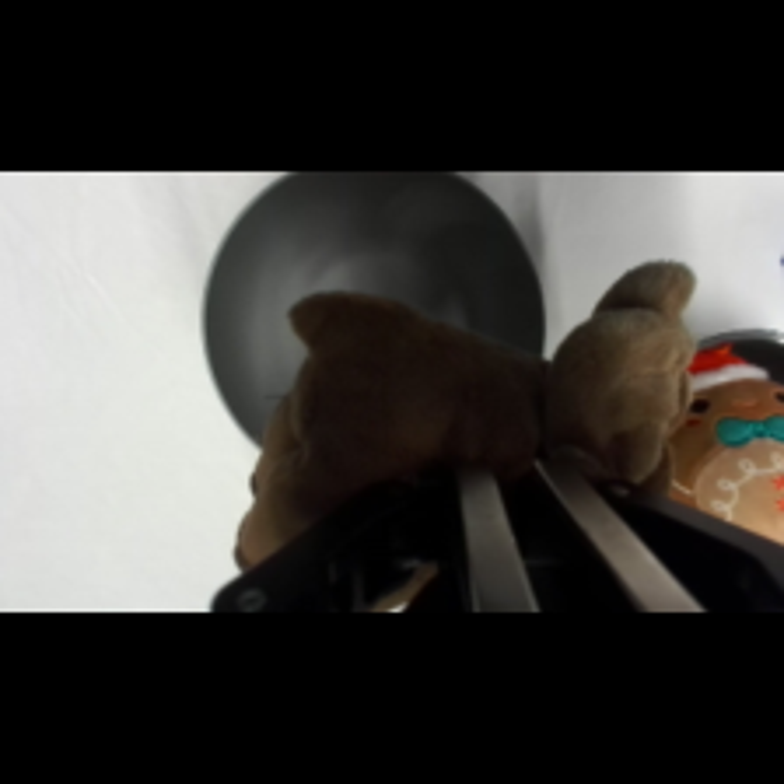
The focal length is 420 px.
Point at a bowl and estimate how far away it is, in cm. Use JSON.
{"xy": [351, 264], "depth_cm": 26.1}
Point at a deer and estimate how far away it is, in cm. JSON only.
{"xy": [411, 411], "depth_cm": 12.0}
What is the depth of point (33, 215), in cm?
25.6
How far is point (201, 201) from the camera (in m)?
0.256
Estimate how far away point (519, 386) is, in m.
0.127
